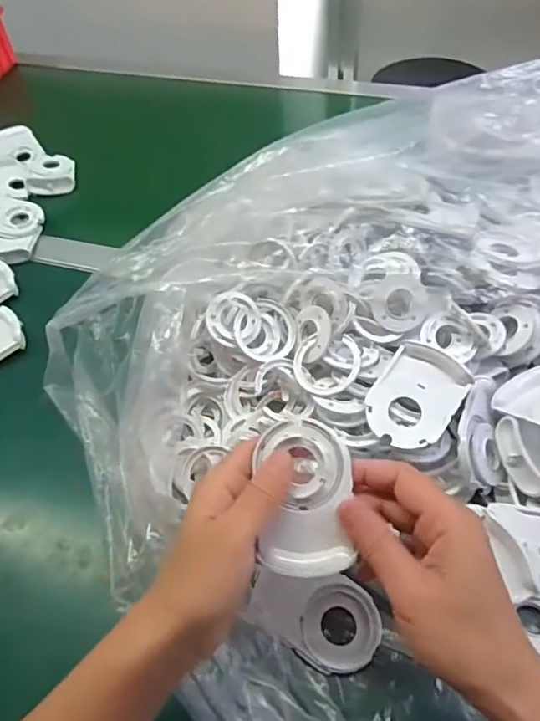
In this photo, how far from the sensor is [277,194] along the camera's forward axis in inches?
18.64

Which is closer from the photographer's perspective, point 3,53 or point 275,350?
point 275,350

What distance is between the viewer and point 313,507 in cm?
31.1

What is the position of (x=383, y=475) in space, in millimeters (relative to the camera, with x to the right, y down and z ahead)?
(62, 63, 300)

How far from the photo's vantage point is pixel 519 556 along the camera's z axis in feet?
1.164

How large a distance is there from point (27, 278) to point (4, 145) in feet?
0.852

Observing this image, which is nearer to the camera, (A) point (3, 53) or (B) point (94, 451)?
(B) point (94, 451)

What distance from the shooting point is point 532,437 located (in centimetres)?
40.9

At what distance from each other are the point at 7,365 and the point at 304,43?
97.7 centimetres

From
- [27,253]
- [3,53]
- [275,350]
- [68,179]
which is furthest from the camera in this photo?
[3,53]

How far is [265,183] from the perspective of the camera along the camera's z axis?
468mm

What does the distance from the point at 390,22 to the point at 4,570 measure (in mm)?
1493

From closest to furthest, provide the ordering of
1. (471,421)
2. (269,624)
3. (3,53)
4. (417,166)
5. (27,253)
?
(269,624), (471,421), (417,166), (27,253), (3,53)

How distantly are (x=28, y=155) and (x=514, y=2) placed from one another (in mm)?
1184

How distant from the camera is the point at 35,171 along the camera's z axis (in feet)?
2.328

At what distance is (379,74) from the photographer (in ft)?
4.753

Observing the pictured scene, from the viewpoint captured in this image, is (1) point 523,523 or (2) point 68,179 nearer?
(1) point 523,523

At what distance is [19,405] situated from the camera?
503 millimetres

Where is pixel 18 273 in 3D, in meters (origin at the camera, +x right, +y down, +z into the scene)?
(-0.275, -0.095, 0.601)

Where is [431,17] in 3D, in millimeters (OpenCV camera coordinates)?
(399, -847, 1353)

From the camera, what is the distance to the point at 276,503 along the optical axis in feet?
0.987

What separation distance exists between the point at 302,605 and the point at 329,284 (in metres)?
0.232

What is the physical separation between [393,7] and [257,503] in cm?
146.6
